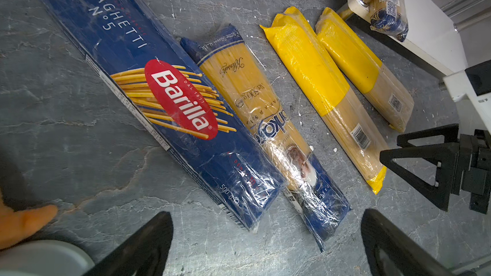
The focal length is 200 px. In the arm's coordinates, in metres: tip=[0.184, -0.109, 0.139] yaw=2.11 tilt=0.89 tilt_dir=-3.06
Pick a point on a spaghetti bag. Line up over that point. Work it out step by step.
Spaghetti bag: pixel (126, 44)
Spot straight below the gripper: (205, 200)
Gap right in the picture ~ -0.086 m
Gap up in the picture ~ 0.123 m
Picture right, in the arm's axes = (cos(yaw), sin(yaw)) = (cos(2.11), sin(2.11)) = (-0.513, 0.858)
Picture up, in the arm's axes = (-sin(yaw), cos(yaw)) = (-0.858, -0.513)
Move = gap right * picture right + gap up * picture up = -0.086 * (-0.513, 0.858) + 0.123 * (-0.858, -0.513) = (-0.061, -0.137) m
Target = tip + move = (0.184, -0.109) + (-0.061, -0.137) = (0.123, -0.246) m
Distance to move = sqrt((-0.061)**2 + (-0.137)**2) = 0.150 m
Lined up to begin with (within 0.02 m)? 0.150 >= 0.02, so no
